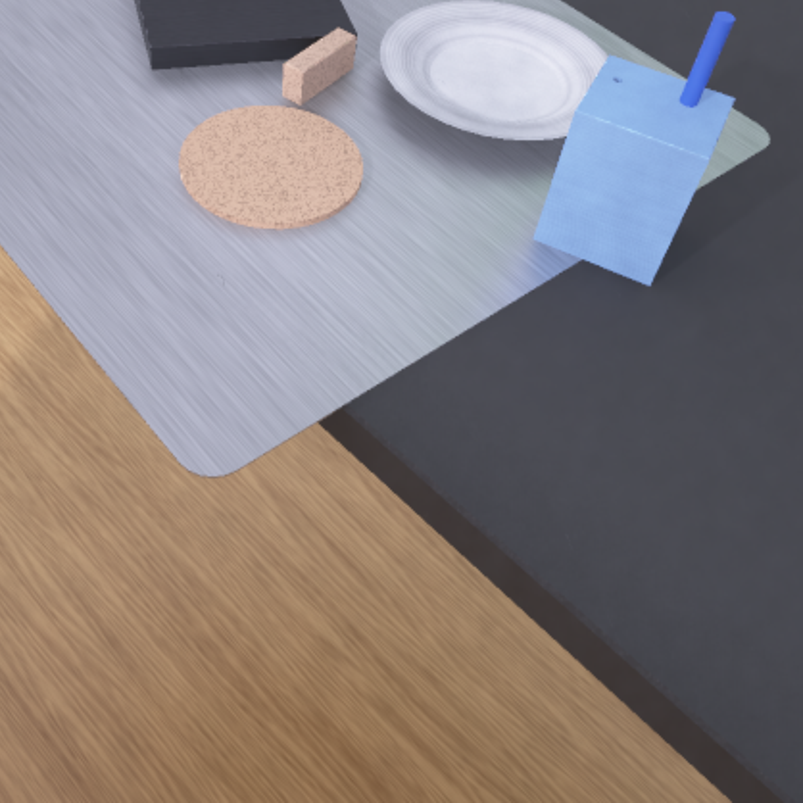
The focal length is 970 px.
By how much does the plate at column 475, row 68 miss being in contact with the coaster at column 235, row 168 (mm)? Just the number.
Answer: 40
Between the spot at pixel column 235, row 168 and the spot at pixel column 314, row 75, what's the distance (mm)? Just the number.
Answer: 82
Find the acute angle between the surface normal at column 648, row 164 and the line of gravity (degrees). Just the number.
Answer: 90
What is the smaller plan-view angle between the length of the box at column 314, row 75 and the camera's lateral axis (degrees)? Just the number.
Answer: 56
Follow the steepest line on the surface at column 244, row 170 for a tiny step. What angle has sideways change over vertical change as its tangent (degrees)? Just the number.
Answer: 90
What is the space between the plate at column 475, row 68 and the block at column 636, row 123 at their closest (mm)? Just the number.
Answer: 19
